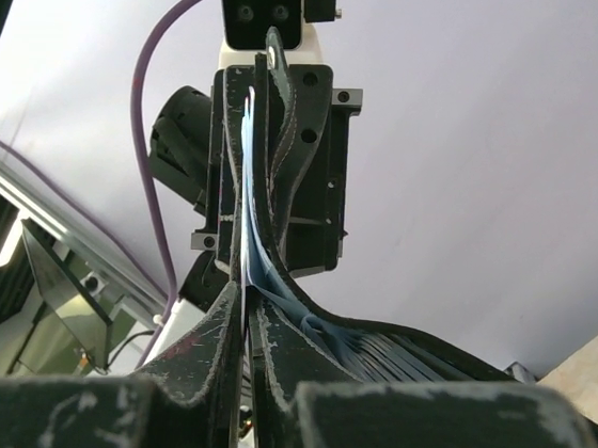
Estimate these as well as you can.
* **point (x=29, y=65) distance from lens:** 69.7 cm
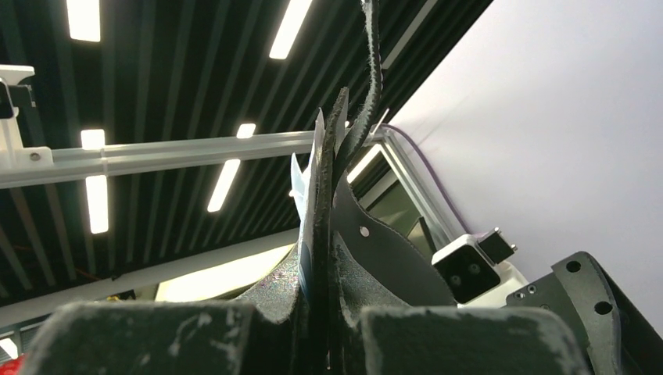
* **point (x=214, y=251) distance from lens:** 402.9 cm
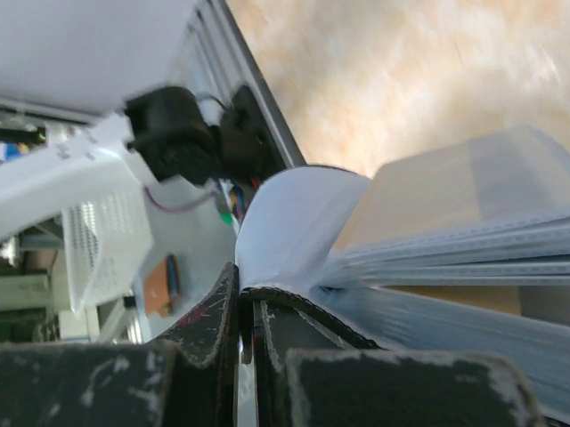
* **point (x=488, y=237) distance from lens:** 9.7 cm
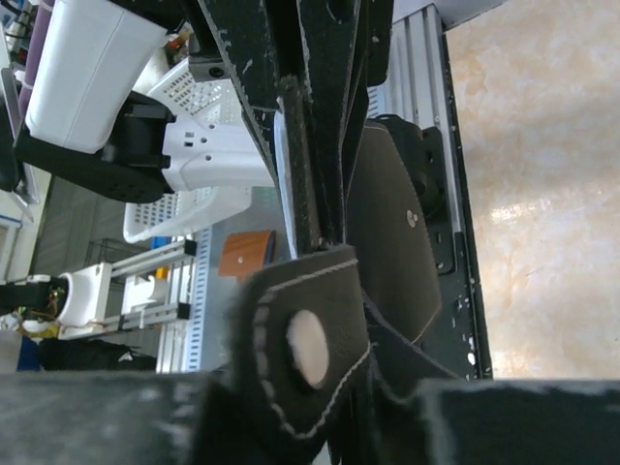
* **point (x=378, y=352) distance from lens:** 9.0 cm
